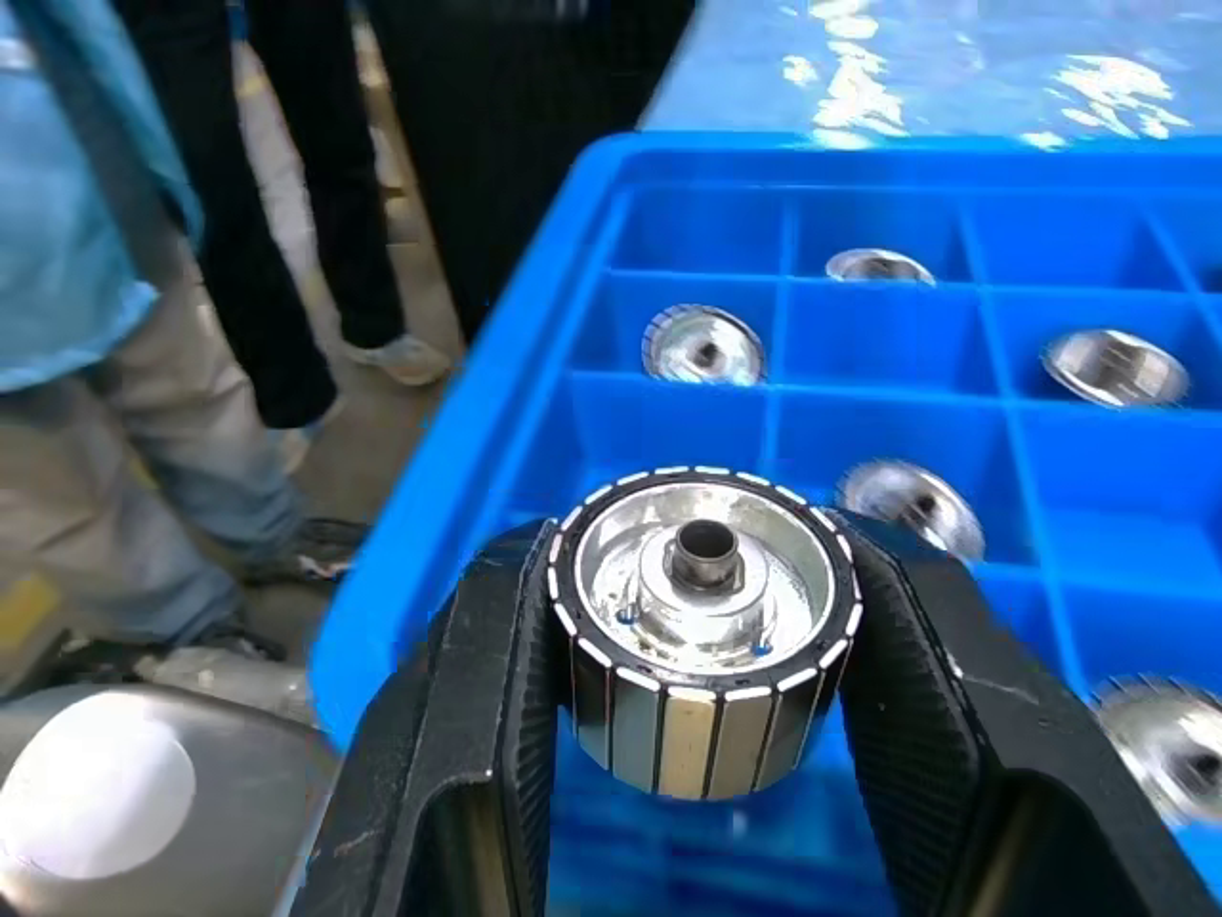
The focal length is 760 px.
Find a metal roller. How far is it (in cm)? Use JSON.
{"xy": [707, 600], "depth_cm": 8.0}
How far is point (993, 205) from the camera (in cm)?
22.5
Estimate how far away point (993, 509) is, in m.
0.172
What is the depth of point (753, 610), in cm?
8.0
